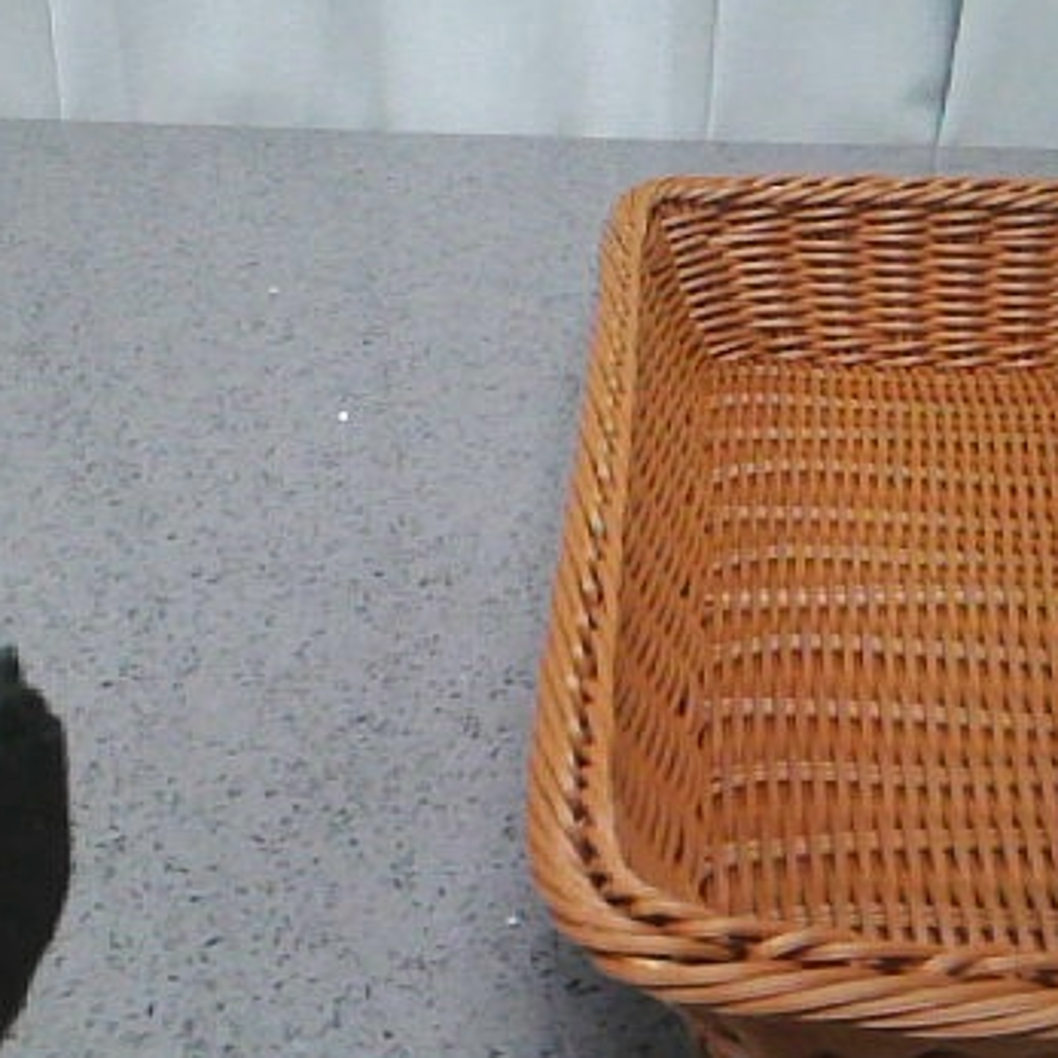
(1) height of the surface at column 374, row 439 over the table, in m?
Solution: It's 0.000 m up.
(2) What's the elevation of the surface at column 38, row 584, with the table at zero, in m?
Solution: Its height is 0.000 m.
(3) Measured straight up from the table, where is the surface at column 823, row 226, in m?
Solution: It's 0.056 m up.
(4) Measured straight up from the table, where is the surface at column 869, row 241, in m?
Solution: Its height is 0.051 m.
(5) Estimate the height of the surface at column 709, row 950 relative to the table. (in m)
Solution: It's 0.068 m up.
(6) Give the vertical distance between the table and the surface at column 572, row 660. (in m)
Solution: It's 0.065 m up.
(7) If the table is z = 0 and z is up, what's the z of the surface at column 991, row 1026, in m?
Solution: Its height is 0.064 m.
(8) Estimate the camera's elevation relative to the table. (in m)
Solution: It's 0.261 m up.
